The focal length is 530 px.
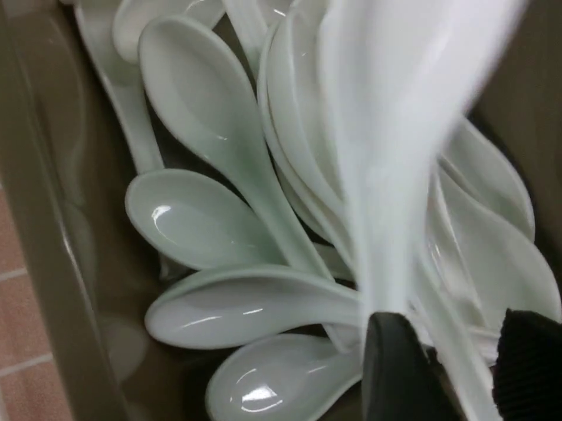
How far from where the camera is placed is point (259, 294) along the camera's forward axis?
211 millimetres

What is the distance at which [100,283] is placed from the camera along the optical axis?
0.17 meters

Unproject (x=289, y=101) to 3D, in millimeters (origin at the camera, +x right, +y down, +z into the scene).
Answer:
(4, -45, 218)

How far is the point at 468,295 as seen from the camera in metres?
0.23

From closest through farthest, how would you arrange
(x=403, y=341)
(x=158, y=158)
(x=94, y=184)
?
(x=403, y=341), (x=94, y=184), (x=158, y=158)

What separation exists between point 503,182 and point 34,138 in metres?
0.20

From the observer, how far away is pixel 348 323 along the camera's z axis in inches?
8.48

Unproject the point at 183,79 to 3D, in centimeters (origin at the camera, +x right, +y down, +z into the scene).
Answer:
(-4.2, -5.6, 22.6)

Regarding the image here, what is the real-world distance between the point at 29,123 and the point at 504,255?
0.636ft

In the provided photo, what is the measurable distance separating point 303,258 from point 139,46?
111 mm

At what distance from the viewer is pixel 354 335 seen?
0.22 metres

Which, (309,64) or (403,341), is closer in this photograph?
(403,341)

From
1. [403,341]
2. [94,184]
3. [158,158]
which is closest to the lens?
[403,341]

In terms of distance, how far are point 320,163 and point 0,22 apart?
123mm

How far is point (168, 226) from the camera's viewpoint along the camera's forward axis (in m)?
0.21

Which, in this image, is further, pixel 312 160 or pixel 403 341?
pixel 312 160

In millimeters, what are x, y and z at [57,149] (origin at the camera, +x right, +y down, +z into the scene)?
(-73, -20, 172)

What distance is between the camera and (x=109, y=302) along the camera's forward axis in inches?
6.80

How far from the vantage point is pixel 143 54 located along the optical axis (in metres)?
0.22

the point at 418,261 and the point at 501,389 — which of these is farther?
the point at 418,261

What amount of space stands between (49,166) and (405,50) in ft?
0.43

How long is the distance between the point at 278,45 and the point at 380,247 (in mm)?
93

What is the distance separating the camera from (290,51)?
8.58 inches
